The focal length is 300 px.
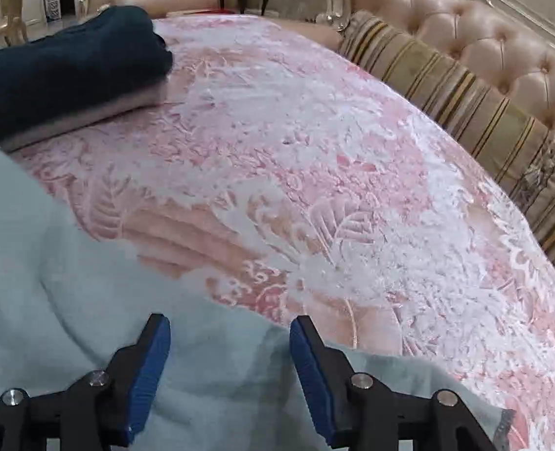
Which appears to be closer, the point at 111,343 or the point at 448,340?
the point at 111,343

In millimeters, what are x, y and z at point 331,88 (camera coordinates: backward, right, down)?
(-306, 63, -150)

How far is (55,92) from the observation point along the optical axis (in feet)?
0.49

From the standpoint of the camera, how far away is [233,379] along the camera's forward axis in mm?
109

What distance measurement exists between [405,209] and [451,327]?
0.292ft

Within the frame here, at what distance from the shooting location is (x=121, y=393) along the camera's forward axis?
63 mm

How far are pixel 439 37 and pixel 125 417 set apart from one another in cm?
85.9

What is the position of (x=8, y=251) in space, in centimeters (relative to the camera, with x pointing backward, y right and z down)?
(-11.4, -14.3, 1.2)

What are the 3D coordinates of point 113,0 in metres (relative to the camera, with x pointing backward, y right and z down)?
(-0.885, -0.644, -0.995)

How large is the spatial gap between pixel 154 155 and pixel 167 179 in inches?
0.99

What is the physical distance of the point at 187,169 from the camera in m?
0.18

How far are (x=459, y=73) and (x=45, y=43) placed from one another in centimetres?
65.8

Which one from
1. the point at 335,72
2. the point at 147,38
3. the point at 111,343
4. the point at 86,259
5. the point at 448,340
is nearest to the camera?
the point at 111,343

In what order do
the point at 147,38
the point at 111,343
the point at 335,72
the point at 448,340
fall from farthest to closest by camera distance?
the point at 335,72, the point at 147,38, the point at 448,340, the point at 111,343

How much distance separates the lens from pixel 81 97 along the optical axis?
164 millimetres

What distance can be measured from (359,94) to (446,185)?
14.5 cm

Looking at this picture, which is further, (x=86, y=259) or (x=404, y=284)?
(x=404, y=284)

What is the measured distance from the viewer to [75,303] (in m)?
0.11

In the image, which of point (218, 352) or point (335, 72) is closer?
point (218, 352)

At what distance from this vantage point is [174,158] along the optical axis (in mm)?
186

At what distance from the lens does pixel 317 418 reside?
0.243 feet

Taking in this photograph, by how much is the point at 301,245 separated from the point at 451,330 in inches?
4.19

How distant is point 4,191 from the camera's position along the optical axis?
13.0 centimetres
